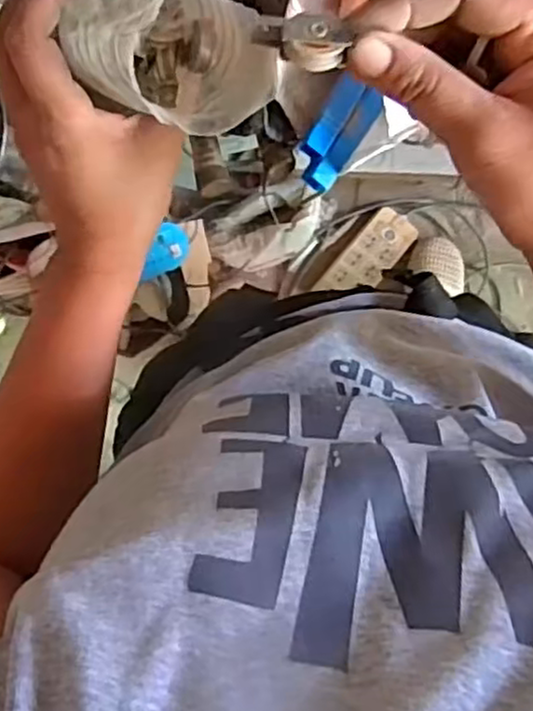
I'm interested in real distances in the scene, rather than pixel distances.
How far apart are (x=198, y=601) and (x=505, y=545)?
10.2 centimetres

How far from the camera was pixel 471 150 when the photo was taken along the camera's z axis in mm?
265

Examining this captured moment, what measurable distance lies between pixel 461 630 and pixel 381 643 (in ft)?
0.078

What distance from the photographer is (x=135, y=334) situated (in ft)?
3.806

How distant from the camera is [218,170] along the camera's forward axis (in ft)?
2.109

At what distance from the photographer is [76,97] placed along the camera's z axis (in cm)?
32.0

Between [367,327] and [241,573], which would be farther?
[367,327]

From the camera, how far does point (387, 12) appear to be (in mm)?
258

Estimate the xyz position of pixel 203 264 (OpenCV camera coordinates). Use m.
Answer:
(-0.115, -0.166, 1.255)

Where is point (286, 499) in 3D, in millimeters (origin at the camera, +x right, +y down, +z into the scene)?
(6, 48, 245)

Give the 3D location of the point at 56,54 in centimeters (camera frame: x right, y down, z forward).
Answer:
(-9.6, -13.8, 30.9)

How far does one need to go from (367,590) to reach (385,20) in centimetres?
19.9

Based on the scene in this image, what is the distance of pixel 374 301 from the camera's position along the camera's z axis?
0.454m

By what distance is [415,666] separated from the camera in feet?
0.670

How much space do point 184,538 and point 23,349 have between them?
0.649ft

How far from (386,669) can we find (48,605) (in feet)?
0.316

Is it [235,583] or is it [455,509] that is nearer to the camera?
[235,583]

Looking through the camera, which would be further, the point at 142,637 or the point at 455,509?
the point at 455,509

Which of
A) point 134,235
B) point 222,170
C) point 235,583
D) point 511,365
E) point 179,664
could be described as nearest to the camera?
point 179,664

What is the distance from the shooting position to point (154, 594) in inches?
8.52

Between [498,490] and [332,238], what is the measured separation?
110.0cm

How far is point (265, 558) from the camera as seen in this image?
0.227m

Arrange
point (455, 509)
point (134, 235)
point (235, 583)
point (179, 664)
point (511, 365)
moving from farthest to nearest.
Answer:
point (511, 365) > point (134, 235) > point (455, 509) > point (235, 583) > point (179, 664)
